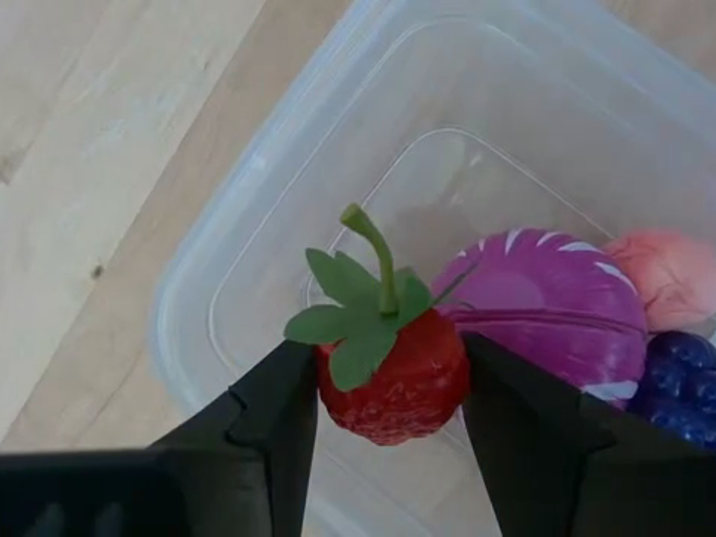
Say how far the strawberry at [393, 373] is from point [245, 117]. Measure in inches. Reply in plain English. distance from the strawberry at [393, 373] to point [245, 117] is roughly 4.3 inches
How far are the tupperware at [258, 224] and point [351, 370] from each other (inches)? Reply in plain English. As the crow flies, the tupperware at [258, 224] to point [351, 370] is 3.4 inches.
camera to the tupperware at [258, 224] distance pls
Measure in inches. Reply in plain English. The tupperware at [258, 224] appears at a camera distance of 6.3 inches.
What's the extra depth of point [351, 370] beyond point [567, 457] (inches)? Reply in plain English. Measured from the camera, point [351, 370] sits behind point [567, 457] by 1.0 inches.
